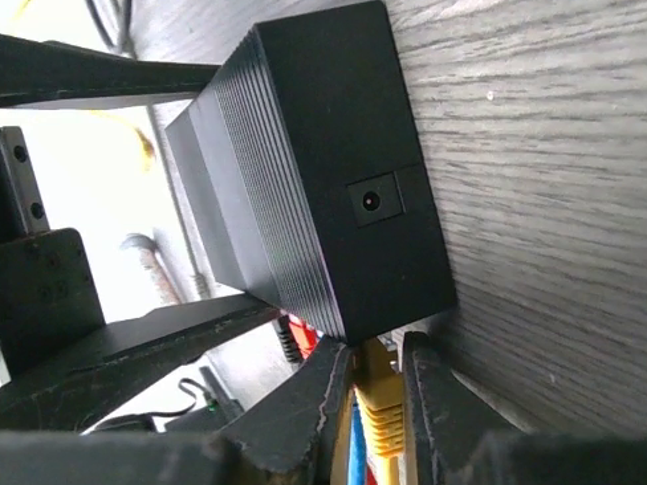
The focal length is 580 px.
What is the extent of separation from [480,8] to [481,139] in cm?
2.2

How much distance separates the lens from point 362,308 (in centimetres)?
12.1

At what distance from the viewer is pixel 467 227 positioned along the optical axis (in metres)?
0.115

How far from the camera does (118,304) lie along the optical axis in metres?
0.843

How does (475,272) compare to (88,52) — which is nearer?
(475,272)

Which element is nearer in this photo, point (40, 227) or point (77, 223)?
point (40, 227)

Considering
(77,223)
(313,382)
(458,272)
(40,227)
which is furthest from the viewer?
(77,223)

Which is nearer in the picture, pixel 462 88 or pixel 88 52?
pixel 462 88

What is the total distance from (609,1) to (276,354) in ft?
0.913

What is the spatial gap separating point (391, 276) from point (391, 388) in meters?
0.031

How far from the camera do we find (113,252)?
825mm

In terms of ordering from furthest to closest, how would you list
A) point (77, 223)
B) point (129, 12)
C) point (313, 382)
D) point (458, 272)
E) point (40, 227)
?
point (77, 223) → point (129, 12) → point (40, 227) → point (458, 272) → point (313, 382)

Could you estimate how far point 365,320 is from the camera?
0.121 metres

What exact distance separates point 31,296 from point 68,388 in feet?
0.143

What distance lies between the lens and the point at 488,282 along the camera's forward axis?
0.372ft

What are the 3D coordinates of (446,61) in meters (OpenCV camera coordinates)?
(0.023, -0.033, 0.105)

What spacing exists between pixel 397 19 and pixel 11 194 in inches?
6.08

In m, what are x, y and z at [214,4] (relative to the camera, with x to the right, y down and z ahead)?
(-0.039, -0.086, 0.219)

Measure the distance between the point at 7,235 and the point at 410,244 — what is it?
155 mm

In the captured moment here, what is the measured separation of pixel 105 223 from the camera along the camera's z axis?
0.812 meters

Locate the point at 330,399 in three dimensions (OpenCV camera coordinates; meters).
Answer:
(0.001, 0.026, 0.094)

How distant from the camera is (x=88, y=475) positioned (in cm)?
3.4

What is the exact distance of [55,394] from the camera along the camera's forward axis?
16.5 cm
